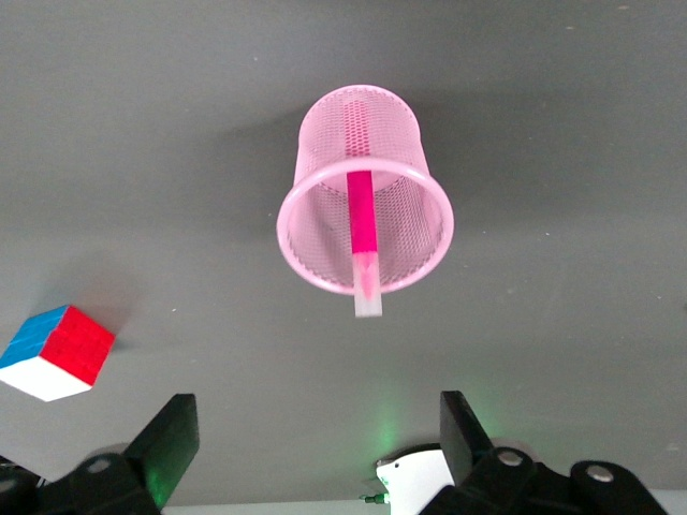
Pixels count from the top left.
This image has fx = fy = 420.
What depth does the camera see the marker at [363, 231] at (metres)? Tell me briefly. About 0.229 metres.
Pixel [477, 265] or the cup at [397, 140], farther from camera? Tell me briefly. Pixel [477, 265] lies farther out.
How much distance separates the camera from pixel [26, 371] (metres)? Tell me briefly. It's 0.367 metres away.
I need the depth offset of pixel [97, 406] relative to pixel [459, 188], please. Use metres. Tell me briefly. The gap is 0.229 metres.
